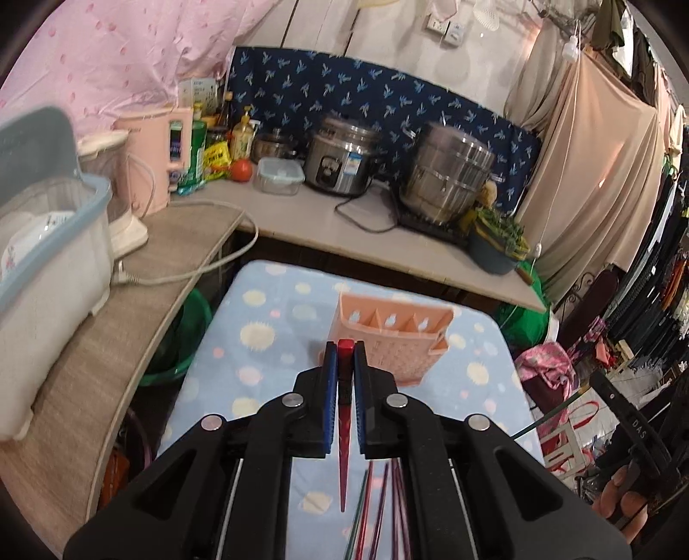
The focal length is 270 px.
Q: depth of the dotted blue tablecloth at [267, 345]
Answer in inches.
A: Around 17.0 inches
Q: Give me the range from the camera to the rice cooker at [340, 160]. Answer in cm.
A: Around 79.7 centimeters
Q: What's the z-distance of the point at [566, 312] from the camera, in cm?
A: Around 111.7 centimeters
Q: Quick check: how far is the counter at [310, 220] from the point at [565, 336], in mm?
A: Around 1477 millimeters
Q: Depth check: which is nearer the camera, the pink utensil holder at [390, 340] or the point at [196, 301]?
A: The pink utensil holder at [390, 340]
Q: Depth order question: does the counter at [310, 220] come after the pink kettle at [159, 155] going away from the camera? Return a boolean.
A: True
